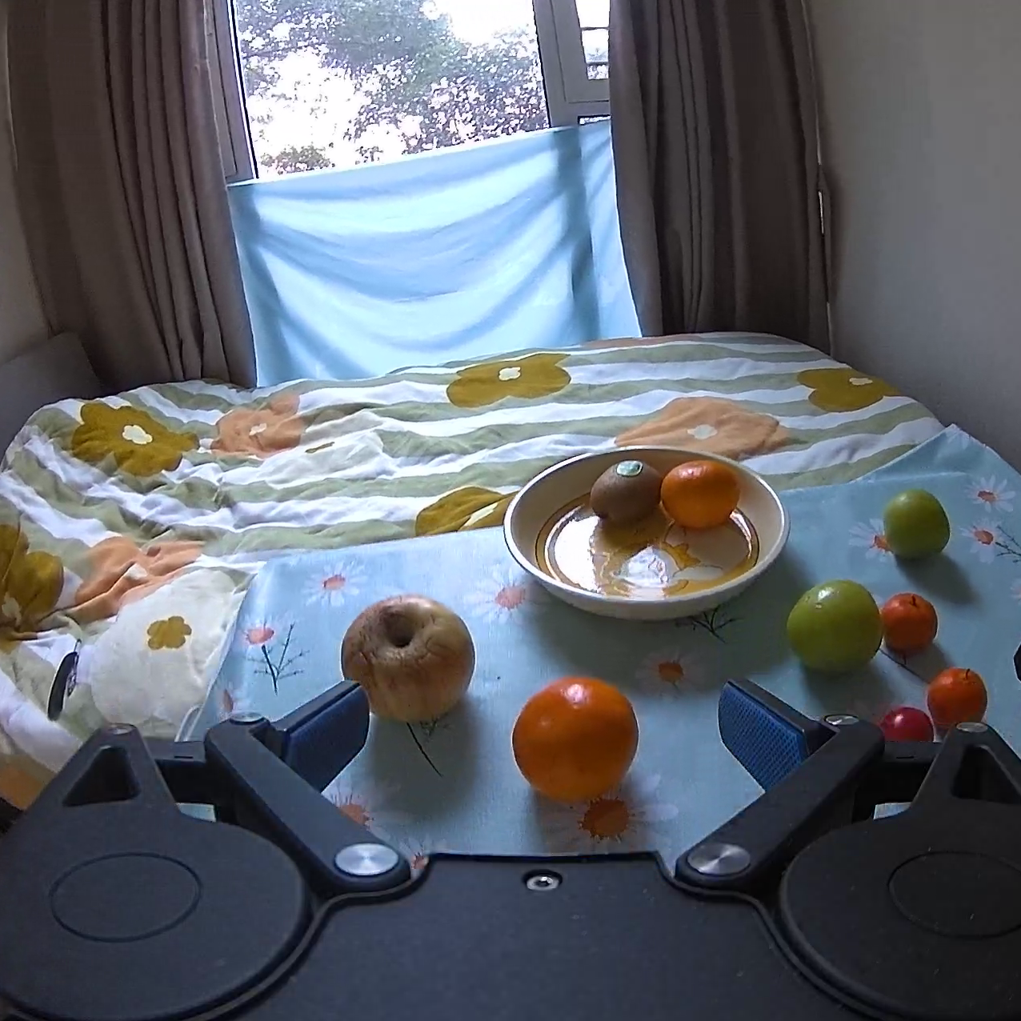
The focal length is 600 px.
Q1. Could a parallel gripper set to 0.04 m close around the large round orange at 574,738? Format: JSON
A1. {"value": false}

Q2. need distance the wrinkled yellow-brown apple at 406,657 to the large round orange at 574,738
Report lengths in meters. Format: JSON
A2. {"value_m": 0.096}

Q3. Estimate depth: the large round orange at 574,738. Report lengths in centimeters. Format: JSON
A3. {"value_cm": 25.6}

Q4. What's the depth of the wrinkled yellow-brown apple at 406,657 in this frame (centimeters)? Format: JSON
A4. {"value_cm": 29.5}

